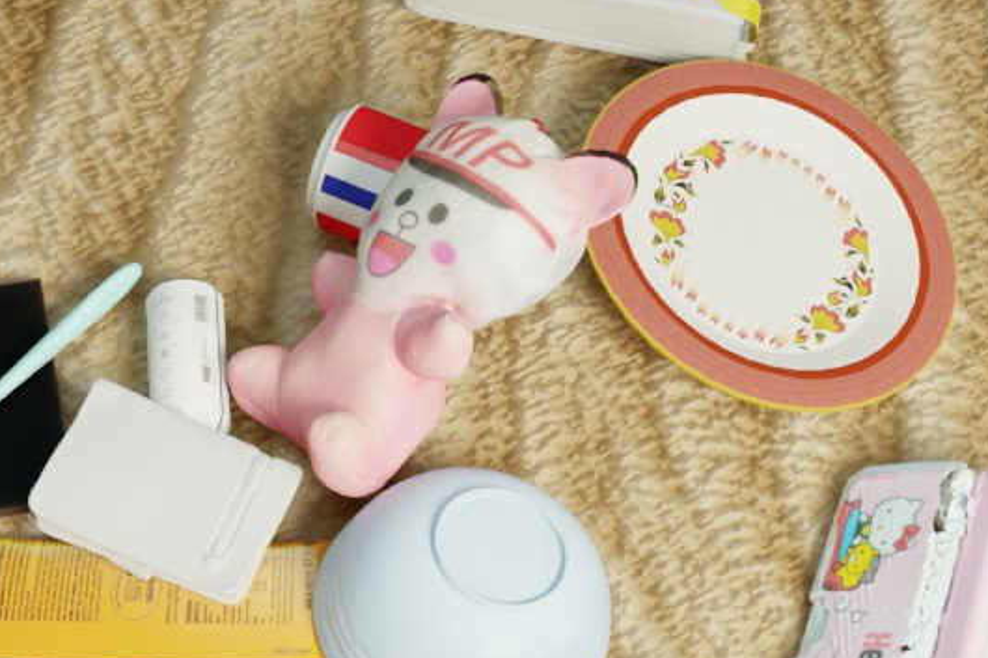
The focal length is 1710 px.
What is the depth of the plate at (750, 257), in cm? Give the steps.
Edges: (590, 243), (953, 243)
Actual size: about 20.3 cm
Apparent size = 953 - 590 = 363 px
Distance = focal length * actual size / apparent size = 1710 * 20.3 / 363 = 95.6 cm
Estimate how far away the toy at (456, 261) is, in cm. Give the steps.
Edges: (615, 154), (331, 492)
Actual size: about 21.9 cm
Apparent size = sqrt((615 - 331)^2 + (492 - 154)^2) = 441 px
Distance = focal length * actual size / apparent size = 1710 * 21.9 / 441 = 84.9 cm
